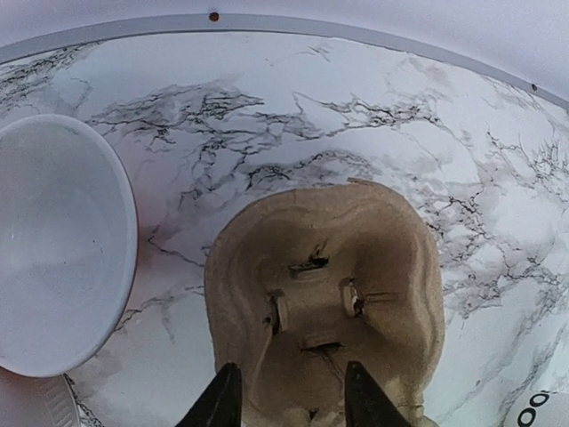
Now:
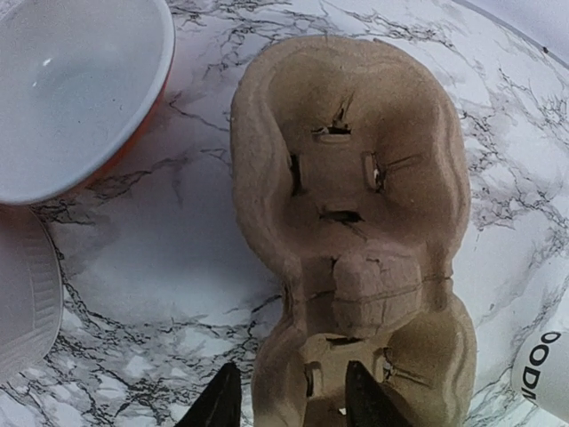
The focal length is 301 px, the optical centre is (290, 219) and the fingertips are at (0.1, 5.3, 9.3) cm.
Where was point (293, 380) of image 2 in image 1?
out of view
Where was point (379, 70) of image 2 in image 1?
[353, 216]
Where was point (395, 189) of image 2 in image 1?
[373, 318]
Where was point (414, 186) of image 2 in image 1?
[391, 320]
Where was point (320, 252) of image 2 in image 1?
[300, 403]
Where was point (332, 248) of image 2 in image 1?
[311, 398]
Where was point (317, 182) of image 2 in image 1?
[297, 320]
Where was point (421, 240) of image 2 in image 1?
[396, 374]
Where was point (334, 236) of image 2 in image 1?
[314, 378]
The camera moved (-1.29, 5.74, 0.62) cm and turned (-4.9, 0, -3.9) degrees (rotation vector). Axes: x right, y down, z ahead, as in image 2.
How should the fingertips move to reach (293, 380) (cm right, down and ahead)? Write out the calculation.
In image 1: out of view, so can't triangulate
Depth by eye ≈ 10.4 cm
Right of the camera ≈ 0.1 cm
Down from the camera ≈ 6.2 cm
Offset = (right, down, depth) − fingertips = (0.1, 6.2, 10.4) − (0.1, 5.3, 9.3) = (0.0, 0.9, 1.1) cm
Would closing now pinch that exact spot? maybe
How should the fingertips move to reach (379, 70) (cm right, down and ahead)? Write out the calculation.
In image 1: (353, 216)
Lens distortion: too large to triangulate
Depth by eye ≈ 12.2 cm
Right of the camera ≈ 4.1 cm
Down from the camera ≈ -6.8 cm
Offset = (right, down, depth) − fingertips = (4.1, -6.8, 12.2) − (0.1, 5.3, 9.3) = (4.0, -12.1, 2.9) cm
Would closing now pinch that exact spot? no
